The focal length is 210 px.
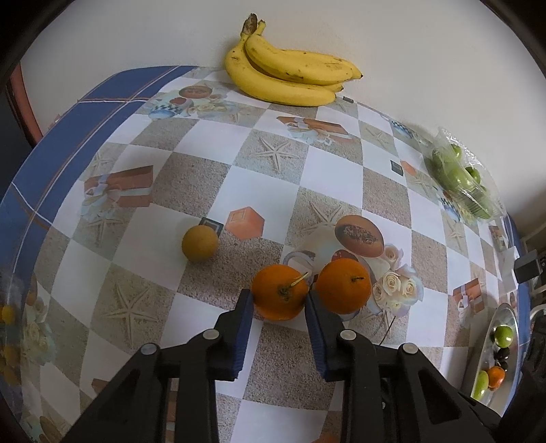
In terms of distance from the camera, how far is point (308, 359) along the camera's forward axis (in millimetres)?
134

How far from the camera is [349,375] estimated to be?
61 mm

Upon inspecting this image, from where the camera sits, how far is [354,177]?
209 mm

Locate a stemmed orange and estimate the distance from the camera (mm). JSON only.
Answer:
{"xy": [278, 291], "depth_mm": 120}

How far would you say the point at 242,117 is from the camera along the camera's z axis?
22.2 centimetres

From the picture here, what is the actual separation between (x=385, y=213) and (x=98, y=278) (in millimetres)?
278

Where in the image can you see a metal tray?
(508, 312)

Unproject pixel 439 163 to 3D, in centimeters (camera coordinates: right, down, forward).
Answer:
(26.2, -12.4, 24.5)

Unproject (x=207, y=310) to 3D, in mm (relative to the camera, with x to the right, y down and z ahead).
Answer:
(-49, 50, 136)

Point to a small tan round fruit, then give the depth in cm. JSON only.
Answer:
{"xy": [200, 243], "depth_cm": 13.4}

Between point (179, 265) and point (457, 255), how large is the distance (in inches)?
12.50

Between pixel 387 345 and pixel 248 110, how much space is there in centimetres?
30.0

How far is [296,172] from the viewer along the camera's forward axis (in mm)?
197

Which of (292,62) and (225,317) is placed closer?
(225,317)

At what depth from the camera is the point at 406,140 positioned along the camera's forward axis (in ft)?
0.932

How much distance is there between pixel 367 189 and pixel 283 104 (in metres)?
0.170

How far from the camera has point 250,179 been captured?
0.185m

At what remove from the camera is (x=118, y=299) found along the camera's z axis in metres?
0.124

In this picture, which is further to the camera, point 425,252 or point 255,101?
point 255,101

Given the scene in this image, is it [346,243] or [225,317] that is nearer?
[225,317]
